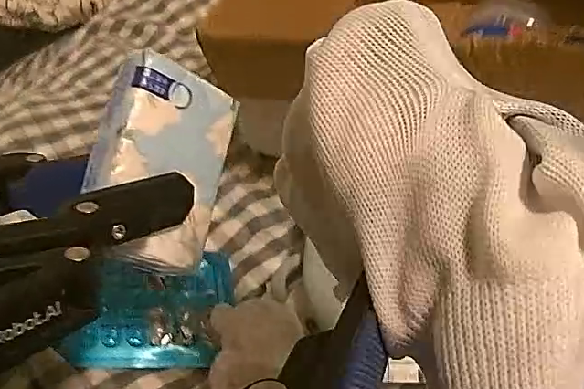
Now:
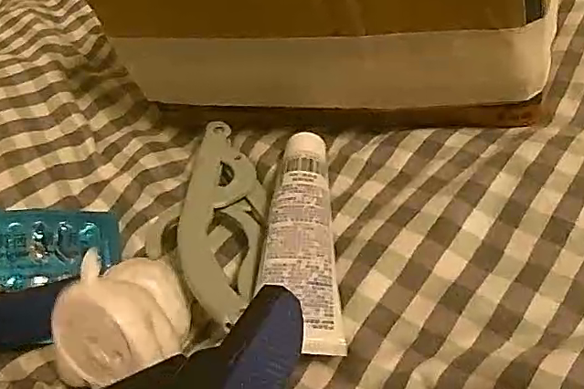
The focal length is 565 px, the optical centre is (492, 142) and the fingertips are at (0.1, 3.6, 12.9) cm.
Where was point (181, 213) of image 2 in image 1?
[305, 260]
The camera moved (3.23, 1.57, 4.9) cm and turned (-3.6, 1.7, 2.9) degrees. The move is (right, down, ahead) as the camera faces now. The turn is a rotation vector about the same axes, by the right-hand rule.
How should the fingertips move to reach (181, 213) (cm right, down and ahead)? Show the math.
Same point in image 1: (305, 260)
Lens distortion: too large to triangulate
Depth ~ 19.8 cm
Right of the camera ~ -12.3 cm
Down from the camera ~ 2.8 cm
From the fingertips = (right, down, depth) - fingertips = (-12.3, 2.8, 19.8) - (0.1, 3.6, 12.9) = (-12.4, -0.8, 6.9) cm
Is that point where the fingertips would close? no
